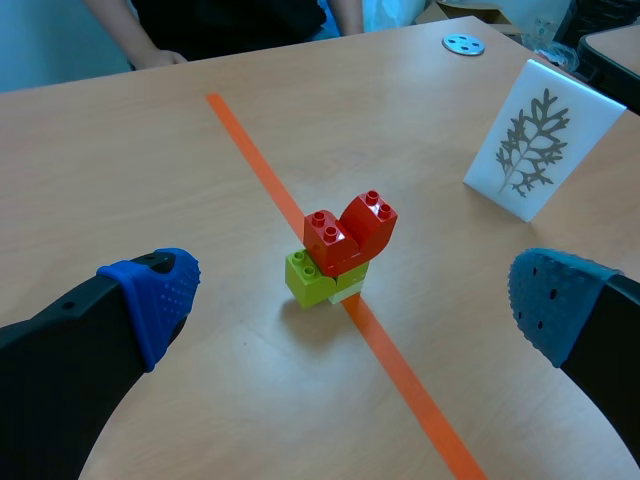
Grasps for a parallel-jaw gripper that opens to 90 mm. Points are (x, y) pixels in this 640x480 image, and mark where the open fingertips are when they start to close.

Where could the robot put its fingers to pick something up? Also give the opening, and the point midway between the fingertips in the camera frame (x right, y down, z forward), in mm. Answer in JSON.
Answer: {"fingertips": [[314, 203], [369, 279]], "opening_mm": 82, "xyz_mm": [12, -7, 300]}

